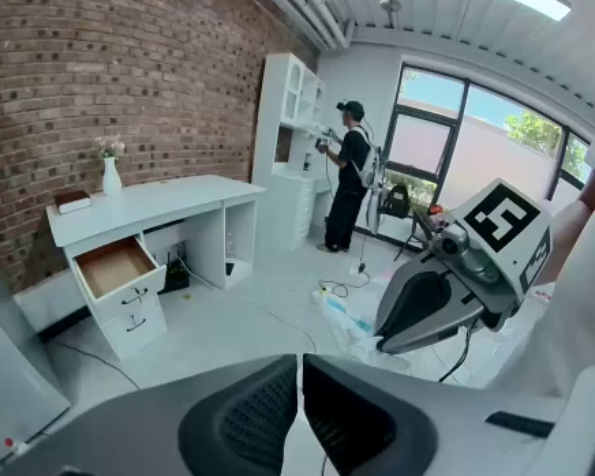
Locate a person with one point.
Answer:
(348,175)

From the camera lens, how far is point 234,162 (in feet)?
6.856

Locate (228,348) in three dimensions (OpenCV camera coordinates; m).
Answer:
(-0.434, 0.687, 1.152)

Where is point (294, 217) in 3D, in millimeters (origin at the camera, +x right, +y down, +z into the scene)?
(-38, -226, 2261)

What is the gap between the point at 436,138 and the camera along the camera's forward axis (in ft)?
9.000

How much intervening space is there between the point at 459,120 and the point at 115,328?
4.363m

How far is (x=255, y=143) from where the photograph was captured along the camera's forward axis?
7.134 feet

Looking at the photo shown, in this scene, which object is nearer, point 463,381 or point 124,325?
point 124,325

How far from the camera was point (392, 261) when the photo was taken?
269.4 centimetres

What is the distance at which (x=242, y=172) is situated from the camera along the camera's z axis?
7.412ft

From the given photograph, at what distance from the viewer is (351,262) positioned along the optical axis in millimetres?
2428

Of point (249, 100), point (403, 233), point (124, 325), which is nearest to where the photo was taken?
point (124, 325)

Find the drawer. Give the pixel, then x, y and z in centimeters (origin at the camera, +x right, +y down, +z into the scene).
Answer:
(116, 268), at (-85.5, 12.6, 78.9)

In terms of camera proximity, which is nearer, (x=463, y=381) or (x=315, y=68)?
(x=463, y=381)

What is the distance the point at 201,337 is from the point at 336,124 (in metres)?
3.227

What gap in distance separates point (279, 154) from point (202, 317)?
215.6cm

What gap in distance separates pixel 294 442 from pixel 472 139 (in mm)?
4089

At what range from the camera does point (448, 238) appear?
18.6cm

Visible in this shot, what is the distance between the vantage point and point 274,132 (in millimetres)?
2029
